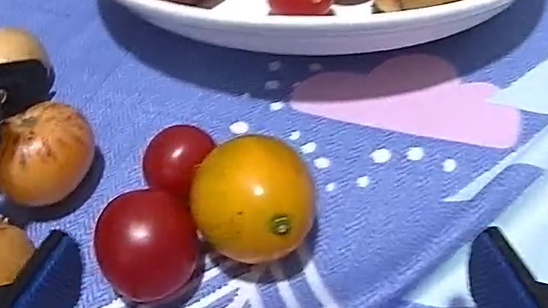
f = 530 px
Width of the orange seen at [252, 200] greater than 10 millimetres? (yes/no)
yes
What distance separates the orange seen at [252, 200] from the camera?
137 millimetres
